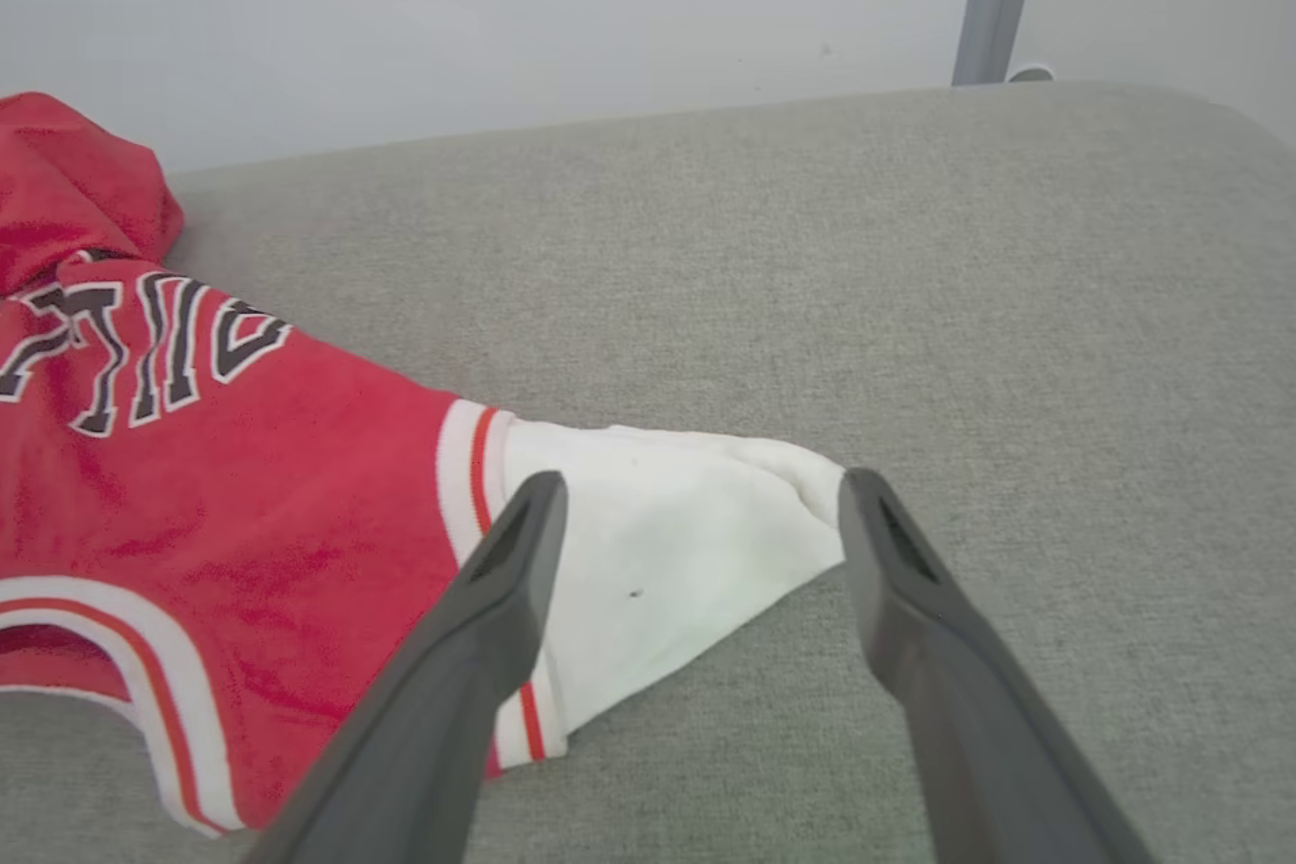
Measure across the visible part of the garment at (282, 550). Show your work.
Actual size ≈ 12.6 cm
Edge pixels: (164, 804), (370, 363)
Size in pixels = √((370 - 164)² + (804 - 363)²) = 487 px
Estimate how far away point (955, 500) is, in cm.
20.5
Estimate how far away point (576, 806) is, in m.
0.17
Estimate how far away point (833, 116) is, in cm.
35.9
